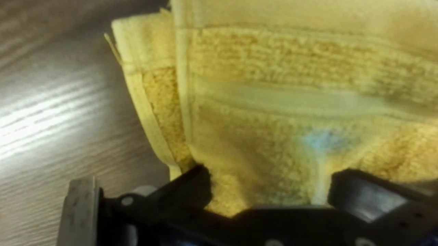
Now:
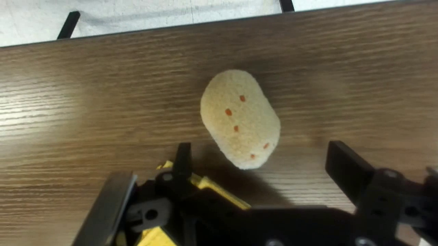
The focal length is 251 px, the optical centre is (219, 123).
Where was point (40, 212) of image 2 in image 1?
[29, 70]
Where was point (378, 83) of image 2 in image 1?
out of view
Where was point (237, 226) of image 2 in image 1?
on the gripper
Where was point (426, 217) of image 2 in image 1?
on the gripper
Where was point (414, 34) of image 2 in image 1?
out of view
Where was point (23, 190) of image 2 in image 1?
out of view
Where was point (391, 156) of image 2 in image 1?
out of view
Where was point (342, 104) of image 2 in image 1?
out of view
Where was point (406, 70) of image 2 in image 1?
out of view
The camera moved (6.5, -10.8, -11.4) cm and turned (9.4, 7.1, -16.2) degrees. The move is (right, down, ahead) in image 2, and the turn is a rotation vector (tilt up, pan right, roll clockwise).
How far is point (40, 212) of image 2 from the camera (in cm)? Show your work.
Same point in image 1: (29, 70)
Lens distortion: small
With the camera's turn undone = (29, 70) rotated by (-9.4, -7.1, 16.2) degrees = (3, 50)
Parallax in y = 50 - 212 = -162 px
Pixels from centre = 50 - 123 = -73 px
Depth = (focal length × move down - pixels from centre × move ahead) / parallax = (251 × (-10.8) - (-73) × (-11.4)) / (-162) = (-2710.8 - 832.2) / (-162) = -3543 / (-162) = 21.9 cm
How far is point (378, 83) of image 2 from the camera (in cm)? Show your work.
Same point in image 1: out of view, so can't triangulate
Depth ≈ 15.0 cm
